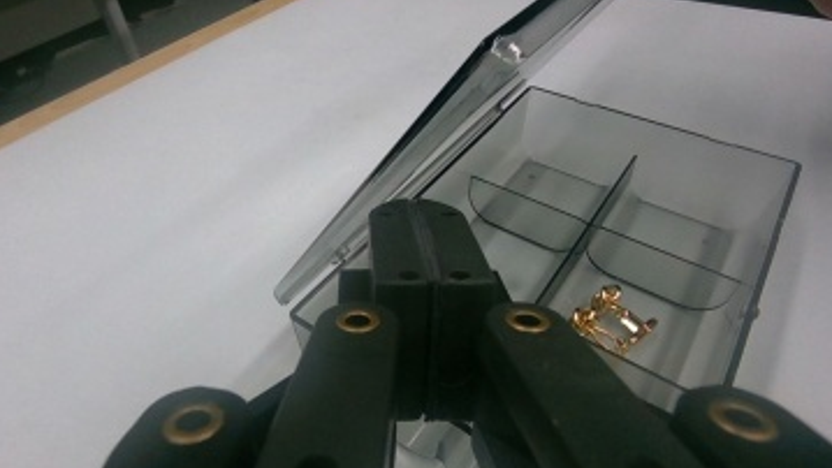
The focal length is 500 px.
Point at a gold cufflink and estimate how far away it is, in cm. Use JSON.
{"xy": [608, 313], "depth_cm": 21.0}
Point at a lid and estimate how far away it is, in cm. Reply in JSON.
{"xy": [515, 49], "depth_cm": 11.0}
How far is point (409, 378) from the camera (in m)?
0.08
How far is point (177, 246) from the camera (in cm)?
25.7
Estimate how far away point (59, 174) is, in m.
0.31
